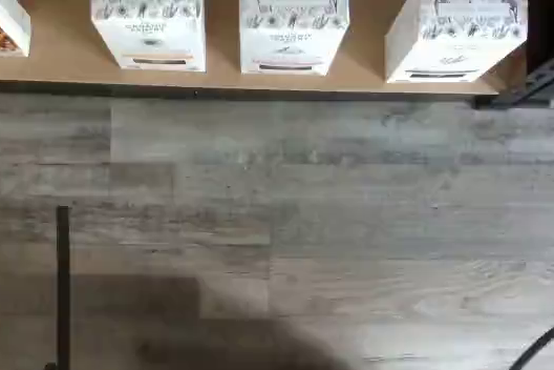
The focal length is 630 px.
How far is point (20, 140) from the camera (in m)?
0.973
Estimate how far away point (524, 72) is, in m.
0.862
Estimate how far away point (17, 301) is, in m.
0.972
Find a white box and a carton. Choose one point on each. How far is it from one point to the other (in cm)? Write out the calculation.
White box: at (442, 40), depth ≈ 70.7 cm
Carton: at (290, 36), depth ≈ 72.7 cm
Gap in the image plane ≈ 16.7 cm
Depth gap = 72.7 - 70.7 = 2.0 cm
Straight-line distance = √(gap in the image plane² + depth gap²) = √(16.7² + 2.0²) = 16.8 cm
